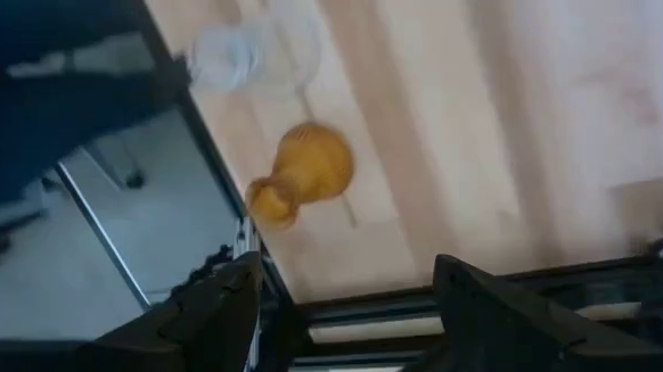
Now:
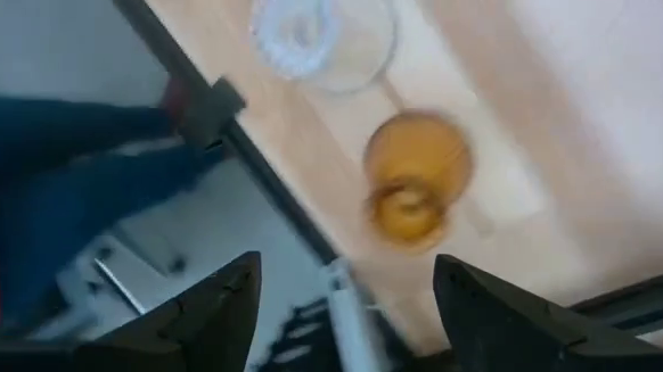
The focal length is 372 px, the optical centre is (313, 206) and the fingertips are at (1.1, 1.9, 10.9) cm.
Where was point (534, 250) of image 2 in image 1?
[383, 246]
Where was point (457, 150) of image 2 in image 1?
[339, 161]
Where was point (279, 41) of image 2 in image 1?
[210, 62]
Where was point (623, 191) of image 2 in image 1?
[444, 219]
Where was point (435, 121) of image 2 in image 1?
[330, 135]
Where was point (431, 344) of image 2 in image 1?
[301, 295]
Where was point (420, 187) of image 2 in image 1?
[282, 188]
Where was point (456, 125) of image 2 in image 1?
[345, 141]
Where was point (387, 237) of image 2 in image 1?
[261, 213]
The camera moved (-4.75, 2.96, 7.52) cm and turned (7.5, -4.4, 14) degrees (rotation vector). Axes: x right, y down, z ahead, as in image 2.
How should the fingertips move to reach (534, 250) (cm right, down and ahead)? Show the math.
Same point in image 1: (383, 246)
Lens distortion: small
Without the rotation = (383, 246) rotated by (-7.5, 4.4, -14) degrees = (429, 274)
Shift in x = 429 - 534 = -105 px
Pixels from centre = 429 - 313 = 116 px
Depth = (focal length × move right - pixels from centre × move ahead) / shift = (372 × (-4.75) - 116 × 7.52) / (-105) = (-1767 - 872.32) / (-105) = -2639.32 / (-105) = 25.1 cm
Right of the camera ≈ 15.1 cm
Down from the camera ≈ 3.1 cm
Offset = (right, down, depth) - fingertips = (15.1, 3.1, 25.1) - (1.1, 1.9, 10.9) = (14.0, 1.2, 14.2) cm
Between the fingers? no
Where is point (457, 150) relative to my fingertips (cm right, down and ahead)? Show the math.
Same point in image 1: (339, 161)
Lens distortion: small
Without the rotation = (339, 161) rotated by (-7.5, 4.4, -14) degrees = (362, 201)
Shift in x = 362 - 457 = -95 px
Pixels from centre = 362 - 313 = 49 px
Depth = (focal length × move right - pixels from centre × move ahead) / shift = (372 × (-4.75) - 49 × 7.52) / (-95) = (-1767 - 368.48) / (-95) = -2135.48 / (-95) = 22.5 cm
Right of the camera = (x - centre x) × depth / focal length = (457 - 313) × 22.5 / 372 = 8.7 cm
Down from the camera = (y - centre y) × depth / focal length = (150 - 206) × 22.5 / 372 = -3.4 cm
Offset = (right, down, depth) - fingertips = (8.7, -3.4, 22.5) - (1.1, 1.9, 10.9) = (7.6, -5.3, 11.6) cm
Between the fingers? no
